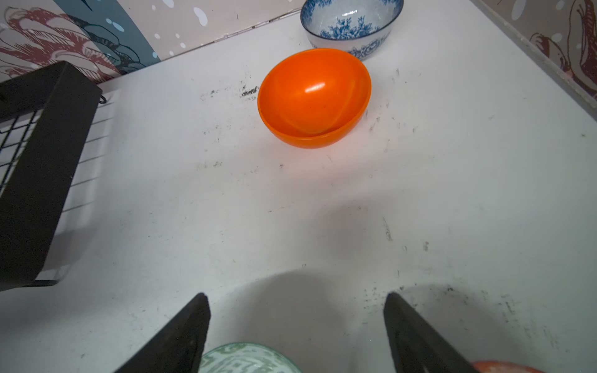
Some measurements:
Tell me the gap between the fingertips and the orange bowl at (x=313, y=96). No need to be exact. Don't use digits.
Two hundred six millimetres.

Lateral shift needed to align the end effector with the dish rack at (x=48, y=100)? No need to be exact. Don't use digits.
Three hundred ten millimetres left.

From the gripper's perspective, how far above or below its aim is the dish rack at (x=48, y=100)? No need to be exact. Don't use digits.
Fifty-nine millimetres up.

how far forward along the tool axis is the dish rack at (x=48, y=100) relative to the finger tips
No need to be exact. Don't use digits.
Two hundred ten millimetres.

